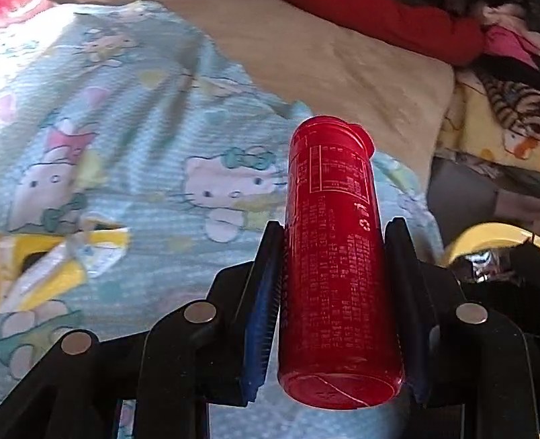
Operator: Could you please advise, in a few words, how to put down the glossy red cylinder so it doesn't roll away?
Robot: Stand it upright, releasing slowly.
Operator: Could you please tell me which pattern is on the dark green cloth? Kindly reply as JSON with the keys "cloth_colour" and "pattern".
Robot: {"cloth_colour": "light blue, not dark green", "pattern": "cartoon cats"}
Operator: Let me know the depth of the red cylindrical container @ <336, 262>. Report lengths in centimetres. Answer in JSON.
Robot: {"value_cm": 10.1}
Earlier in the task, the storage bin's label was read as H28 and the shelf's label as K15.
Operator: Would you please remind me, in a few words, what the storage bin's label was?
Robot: It was H28.
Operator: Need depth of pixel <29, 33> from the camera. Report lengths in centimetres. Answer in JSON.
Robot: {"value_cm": 40.9}
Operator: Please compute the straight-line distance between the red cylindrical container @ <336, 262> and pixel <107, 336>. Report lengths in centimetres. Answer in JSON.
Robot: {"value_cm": 19.9}
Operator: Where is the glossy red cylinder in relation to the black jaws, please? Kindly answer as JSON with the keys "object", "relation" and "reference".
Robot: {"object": "glossy red cylinder", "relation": "between", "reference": "black jaws"}
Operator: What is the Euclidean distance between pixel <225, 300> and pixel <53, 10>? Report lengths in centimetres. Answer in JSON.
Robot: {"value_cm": 53.2}
